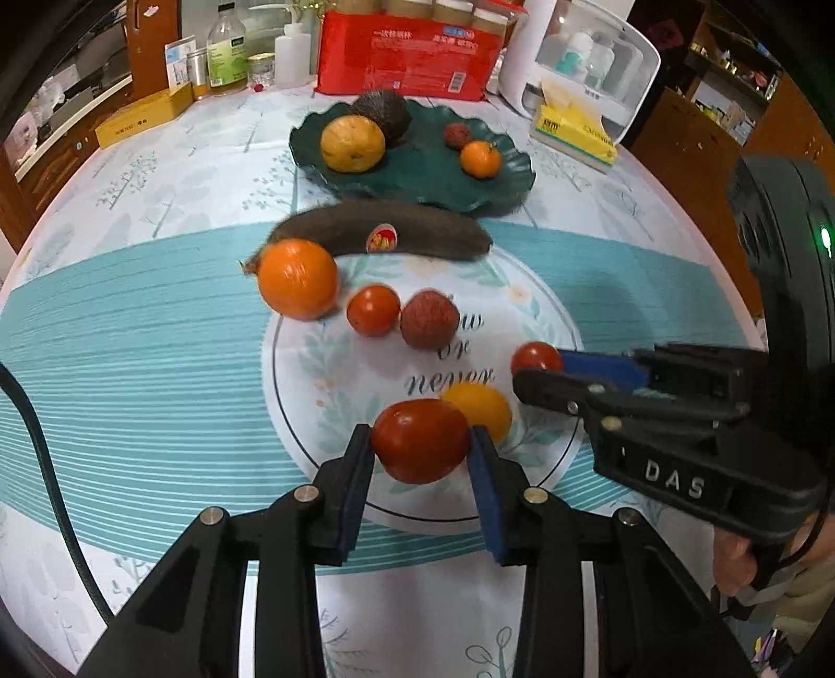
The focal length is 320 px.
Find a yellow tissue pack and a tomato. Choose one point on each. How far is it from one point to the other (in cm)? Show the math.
Yellow tissue pack: at (563, 123), depth ~ 34.4 cm
Tomato: at (418, 438), depth ~ 10.7 cm
Gap in the image plane ~ 42.5 cm
Depth gap = 34.4 - 10.7 = 23.7 cm
Distance = sqrt(gap in the image plane**2 + depth gap**2) = sqrt(42.5**2 + 23.7**2) = 48.7 cm
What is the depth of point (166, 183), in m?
0.221
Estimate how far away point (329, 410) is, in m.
0.156
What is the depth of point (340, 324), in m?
0.180
